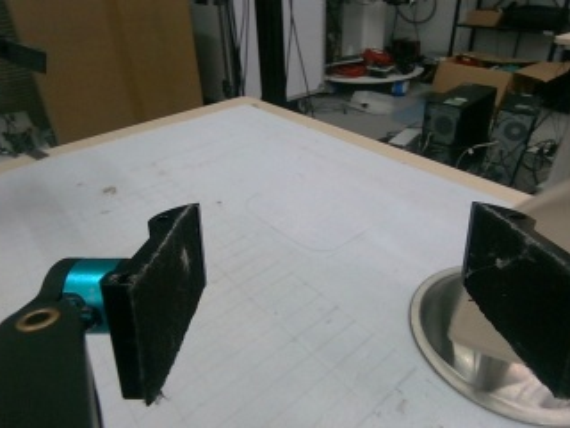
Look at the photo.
Which is nearer to the camera, would you say: the surface at 408,98 or the surface at 177,131?
Options: the surface at 177,131 | the surface at 408,98
the surface at 177,131
How far is the surface at 164,291 to the surface at 182,95?
Options: 1.40 meters | 2.12 meters | 0.92 meters
2.12 meters
Depth to the surface at 314,391, please.
Options: 0.16 meters | 0.26 meters | 0.68 meters | 0.42 meters
0.26 meters
The surface at 182,95 — depth?
Options: 1.26 meters | 2.04 meters | 0.49 meters | 0.78 meters
2.04 meters
What depth does the camera see the surface at 164,291 at?
Options: 0.01 meters | 0.04 meters | 0.02 meters | 0.08 meters
0.08 meters
